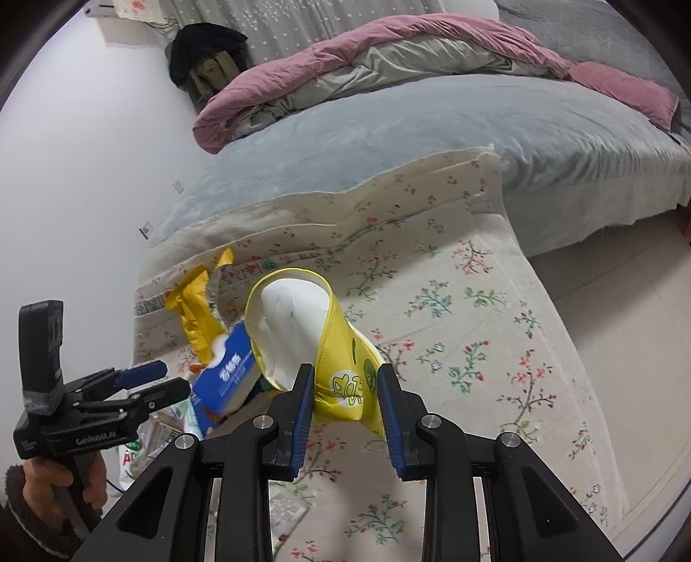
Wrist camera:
The point at (302, 234) appears at a camera distance of twenty-eight centimetres.
Along the camera's viewing axis, the grey sheet at (389, 138) is thirty-three centimetres out.
The z-distance from the camera to the yellow trash bag at (337, 368) is eleven centimetres.
Depth-wise, of the floral cloth at (475, 346) and the point at (366, 290), the nearer is the floral cloth at (475, 346).
